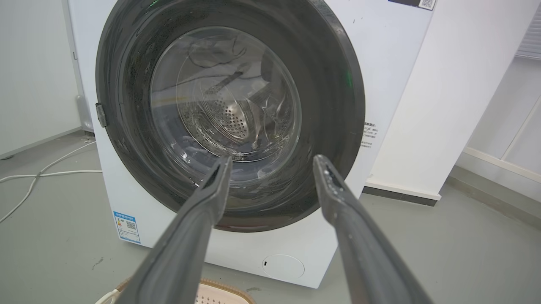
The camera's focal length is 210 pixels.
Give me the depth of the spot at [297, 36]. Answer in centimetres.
Approximately 30.0 centimetres.
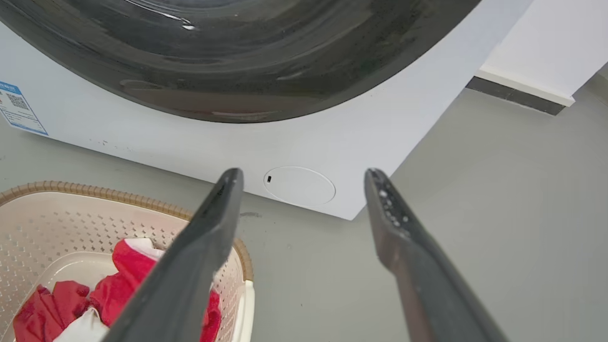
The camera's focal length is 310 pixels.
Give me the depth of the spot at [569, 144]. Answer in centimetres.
Approximately 87.8 centimetres.
